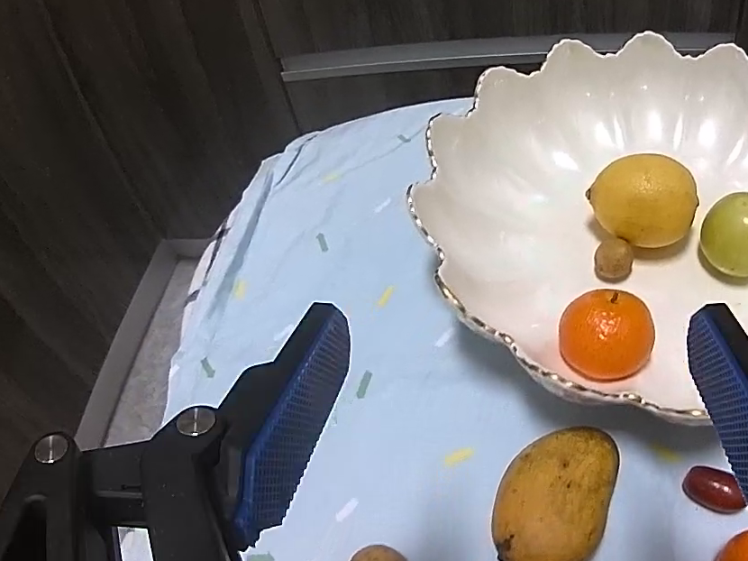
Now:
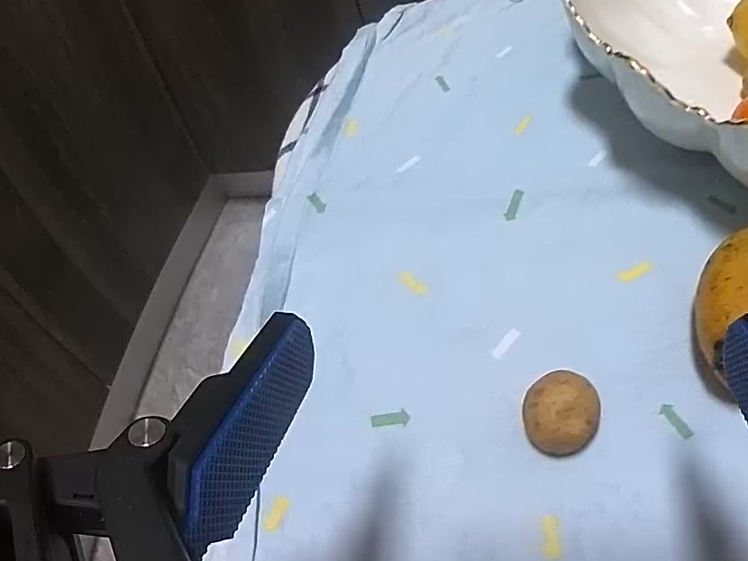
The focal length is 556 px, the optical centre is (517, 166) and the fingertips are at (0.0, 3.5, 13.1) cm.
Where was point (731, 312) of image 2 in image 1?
[510, 523]
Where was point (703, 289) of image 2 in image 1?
[500, 490]
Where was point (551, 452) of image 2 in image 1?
out of view
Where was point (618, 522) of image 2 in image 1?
out of view
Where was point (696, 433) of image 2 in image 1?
out of view
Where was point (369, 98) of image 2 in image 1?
[258, 255]
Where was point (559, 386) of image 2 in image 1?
out of view
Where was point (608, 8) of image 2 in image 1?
[472, 177]
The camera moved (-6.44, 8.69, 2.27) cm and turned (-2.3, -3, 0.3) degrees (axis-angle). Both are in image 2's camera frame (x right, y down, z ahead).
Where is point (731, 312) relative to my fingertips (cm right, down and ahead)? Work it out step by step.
Same point in image 1: (510, 523)
Lens distortion: too large to triangulate
Estimated depth ≈ 17.3 cm
Right of the camera ≈ 7.2 cm
Down from the camera ≈ 4.9 cm
Offset = (right, down, depth) − fingertips = (7.2, 4.9, 17.3) − (0.0, 3.5, 13.1) = (7.2, 1.4, 4.2) cm
Would closing now pinch that exact spot? no
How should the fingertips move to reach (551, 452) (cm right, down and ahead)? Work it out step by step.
Same point in image 1: out of view, so can't triangulate
Estimated depth ≈ 16.7 cm
Right of the camera ≈ 1.1 cm
Down from the camera ≈ 9.5 cm
Offset = (right, down, depth) − fingertips = (1.1, 9.5, 16.7) − (0.0, 3.5, 13.1) = (1.1, 6.0, 3.6) cm
Would closing now pinch that exact spot? no
